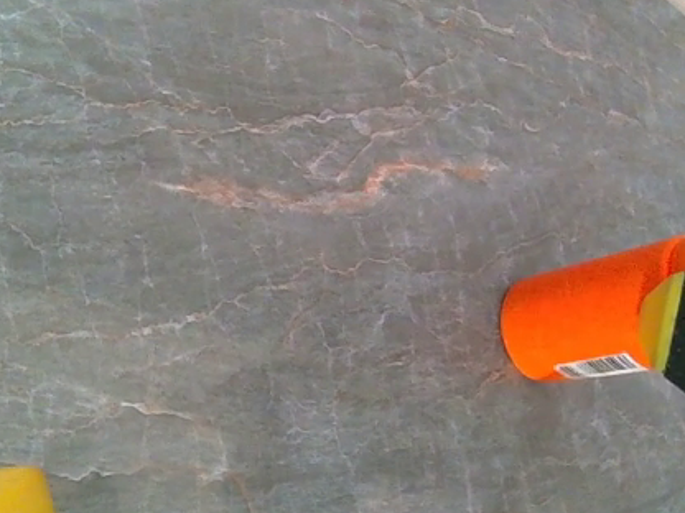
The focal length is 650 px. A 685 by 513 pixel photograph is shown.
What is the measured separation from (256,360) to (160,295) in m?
0.042

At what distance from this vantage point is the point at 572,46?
421 mm

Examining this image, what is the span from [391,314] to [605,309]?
8.9cm

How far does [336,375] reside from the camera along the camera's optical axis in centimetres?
25.6

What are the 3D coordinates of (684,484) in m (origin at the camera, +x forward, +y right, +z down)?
(0.364, 0.197, 0.131)

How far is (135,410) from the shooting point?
8.33 inches

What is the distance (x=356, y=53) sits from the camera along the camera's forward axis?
12.16 inches

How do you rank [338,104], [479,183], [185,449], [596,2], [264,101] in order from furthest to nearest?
[596,2] → [479,183] → [338,104] → [264,101] → [185,449]

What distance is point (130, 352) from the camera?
21.6 centimetres

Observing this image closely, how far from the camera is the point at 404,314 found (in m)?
0.283

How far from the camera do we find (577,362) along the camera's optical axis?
28.3 centimetres

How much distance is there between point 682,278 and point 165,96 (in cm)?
19.6

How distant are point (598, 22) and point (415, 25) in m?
0.186

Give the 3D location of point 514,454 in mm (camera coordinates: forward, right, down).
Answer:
(297, 80, 92)

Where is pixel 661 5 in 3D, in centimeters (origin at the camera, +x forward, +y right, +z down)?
(51.5, 25.8, -20.3)

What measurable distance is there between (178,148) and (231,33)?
0.201 feet

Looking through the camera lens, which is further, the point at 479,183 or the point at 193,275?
the point at 479,183

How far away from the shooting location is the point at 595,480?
0.323 meters

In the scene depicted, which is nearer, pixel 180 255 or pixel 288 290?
pixel 180 255

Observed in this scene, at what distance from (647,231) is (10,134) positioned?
0.365 meters

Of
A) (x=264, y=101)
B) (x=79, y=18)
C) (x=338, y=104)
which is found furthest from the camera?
(x=338, y=104)

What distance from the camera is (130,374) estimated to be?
0.702 feet

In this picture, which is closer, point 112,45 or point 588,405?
point 112,45
